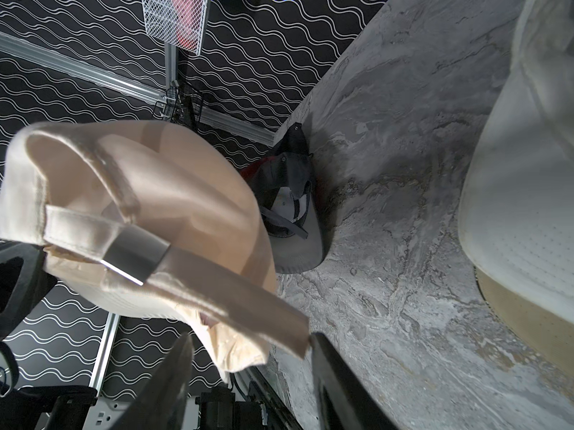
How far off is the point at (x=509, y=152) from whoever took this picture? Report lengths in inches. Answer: approximately 7.1 inches
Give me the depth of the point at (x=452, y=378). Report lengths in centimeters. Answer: approximately 25.0 centimeters
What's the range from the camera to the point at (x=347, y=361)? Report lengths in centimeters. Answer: approximately 36.5 centimeters
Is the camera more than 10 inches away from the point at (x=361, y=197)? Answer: yes
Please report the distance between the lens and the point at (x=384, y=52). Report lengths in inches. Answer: approximately 17.3 inches
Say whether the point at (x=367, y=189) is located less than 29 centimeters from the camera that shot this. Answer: no
